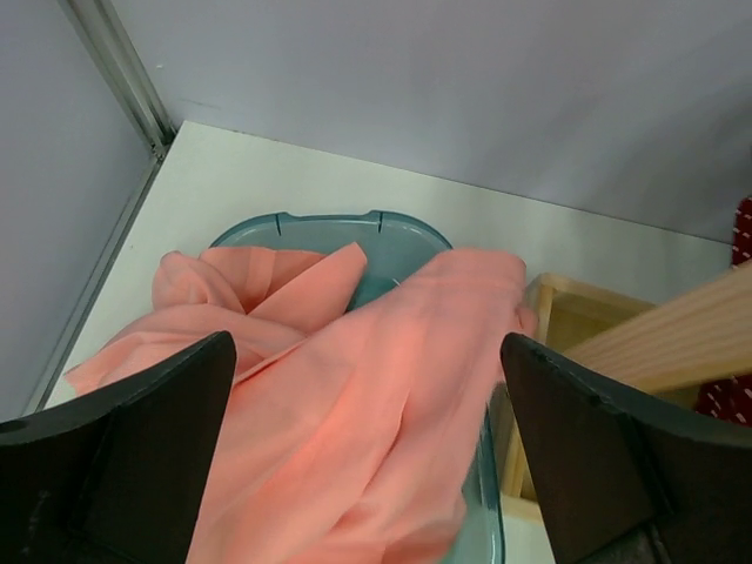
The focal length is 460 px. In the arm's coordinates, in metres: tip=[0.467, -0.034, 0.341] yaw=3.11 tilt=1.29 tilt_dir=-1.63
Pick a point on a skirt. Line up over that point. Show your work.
Skirt: pixel (376, 398)
Spot straight below the gripper: (347, 432)
Gap right in the image: about 0.022 m
Gap up in the image: about 0.026 m
Image right, in the arm's axes = (cos(yaw), sin(yaw)) = (cos(3.11), sin(3.11)) = (-1.000, 0.032)
Image up, in the arm's axes = (-sin(yaw), cos(yaw)) = (-0.032, -1.000)
Move = gap right * image right + gap up * image up = 0.022 * (-1.000, 0.032) + 0.026 * (-0.032, -1.000) = (-0.023, -0.025) m
Goal = tip + move = (0.467, -0.034) + (-0.023, -0.025) = (0.444, -0.059) m
Distance to move = sqrt((-0.023)^2 + (-0.025)^2) = 0.034 m
Already lined up (within 0.02 m)? 0.034 >= 0.02, so no
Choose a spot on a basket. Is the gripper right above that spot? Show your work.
Basket: pixel (306, 223)
Spot straight below the gripper: (347, 432)
Gap right in the image: about -0.050 m
Gap up in the image: about 0.207 m
Image right, in the arm's axes = (cos(yaw), sin(yaw)) = (cos(3.11), sin(3.11)) = (-1.000, 0.032)
Image up, in the arm's axes = (-sin(yaw), cos(yaw)) = (-0.032, -1.000)
Move = gap right * image right + gap up * image up = -0.050 * (-1.000, 0.032) + 0.207 * (-0.032, -1.000) = (0.043, -0.209) m
Goal = tip + move = (0.467, -0.034) + (0.043, -0.209) = (0.510, -0.243) m
Distance to move = sqrt(0.043^2 + (-0.209)^2) = 0.213 m
Lined up (within 0.02 m)? 0.213 >= 0.02, so no
